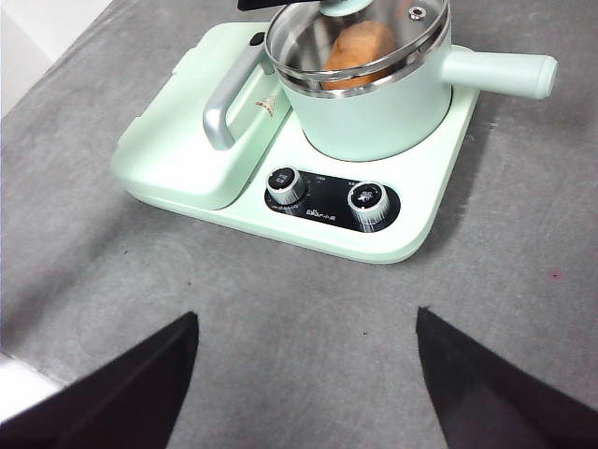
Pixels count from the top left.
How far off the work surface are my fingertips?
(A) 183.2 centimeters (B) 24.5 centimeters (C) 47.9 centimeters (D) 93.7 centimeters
B
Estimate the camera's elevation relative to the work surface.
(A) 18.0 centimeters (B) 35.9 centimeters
B
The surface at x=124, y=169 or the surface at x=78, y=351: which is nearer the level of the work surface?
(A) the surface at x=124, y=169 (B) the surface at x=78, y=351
B
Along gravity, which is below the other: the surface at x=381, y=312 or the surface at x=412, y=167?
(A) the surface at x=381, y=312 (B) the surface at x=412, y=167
A
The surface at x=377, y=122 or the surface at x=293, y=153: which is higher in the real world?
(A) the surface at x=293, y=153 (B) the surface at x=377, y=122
B
